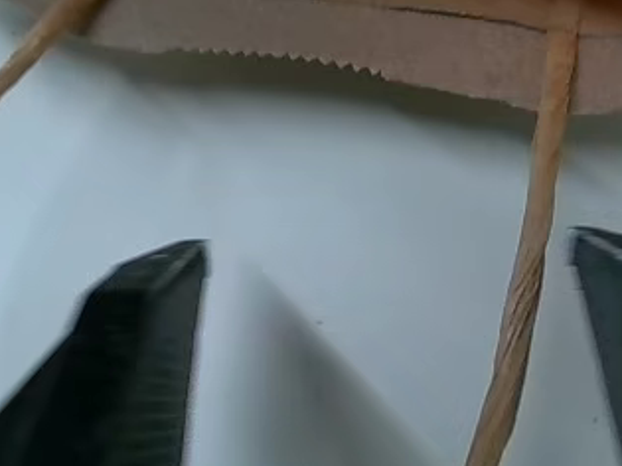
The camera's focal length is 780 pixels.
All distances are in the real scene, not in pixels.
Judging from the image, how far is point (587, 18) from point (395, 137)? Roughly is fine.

around 4 centimeters

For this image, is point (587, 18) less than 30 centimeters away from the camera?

yes

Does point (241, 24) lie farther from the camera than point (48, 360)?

yes

